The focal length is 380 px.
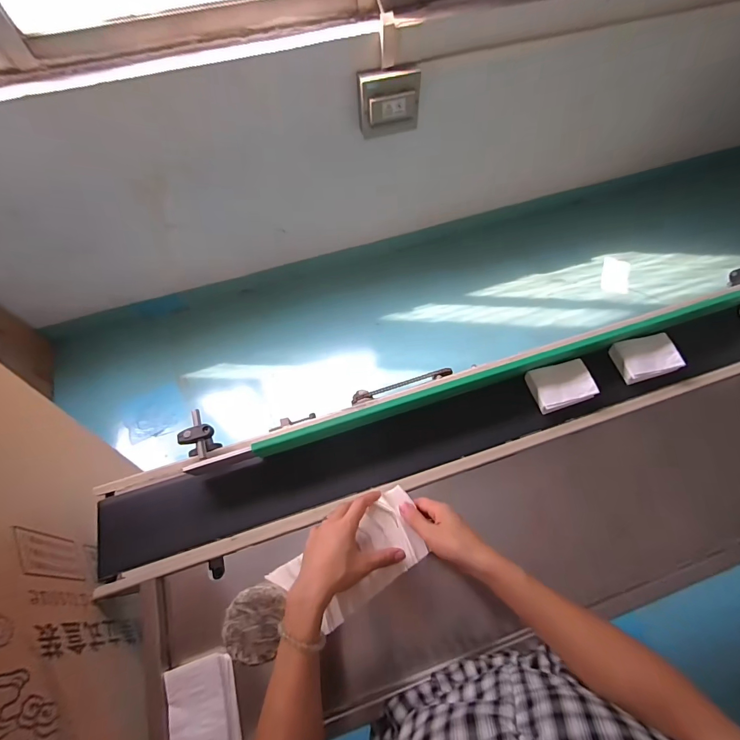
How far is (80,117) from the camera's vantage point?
1.320 meters

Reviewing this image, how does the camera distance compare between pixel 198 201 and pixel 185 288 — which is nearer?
pixel 198 201

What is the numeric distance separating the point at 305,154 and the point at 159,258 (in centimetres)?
82.7

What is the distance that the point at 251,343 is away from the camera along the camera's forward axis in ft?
6.912

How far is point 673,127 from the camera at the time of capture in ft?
5.702

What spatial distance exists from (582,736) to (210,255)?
2026mm

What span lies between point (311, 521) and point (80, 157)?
1602 mm

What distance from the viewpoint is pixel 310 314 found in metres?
2.054

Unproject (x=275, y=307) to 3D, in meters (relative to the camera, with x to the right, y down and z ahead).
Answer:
(-0.504, -0.337, 2.043)

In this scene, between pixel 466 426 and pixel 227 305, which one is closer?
pixel 466 426

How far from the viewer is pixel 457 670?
0.446m

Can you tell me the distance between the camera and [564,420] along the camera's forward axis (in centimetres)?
63.8

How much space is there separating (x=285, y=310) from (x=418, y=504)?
1682mm

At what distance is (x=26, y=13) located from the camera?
101.4 centimetres

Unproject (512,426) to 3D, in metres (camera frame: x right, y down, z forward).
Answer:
(0.262, 0.102, 0.678)

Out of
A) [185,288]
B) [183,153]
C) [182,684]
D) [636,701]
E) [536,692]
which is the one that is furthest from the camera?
[185,288]

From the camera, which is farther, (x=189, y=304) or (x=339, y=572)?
(x=189, y=304)

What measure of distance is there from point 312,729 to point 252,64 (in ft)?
6.195

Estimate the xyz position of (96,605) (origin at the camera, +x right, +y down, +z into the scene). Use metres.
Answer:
(-0.399, 0.344, 0.565)

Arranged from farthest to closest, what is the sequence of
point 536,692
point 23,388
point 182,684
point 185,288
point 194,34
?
point 185,288, point 194,34, point 23,388, point 182,684, point 536,692

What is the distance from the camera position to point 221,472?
24.80 inches

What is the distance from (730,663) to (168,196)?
313.4cm

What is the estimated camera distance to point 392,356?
193.2 centimetres
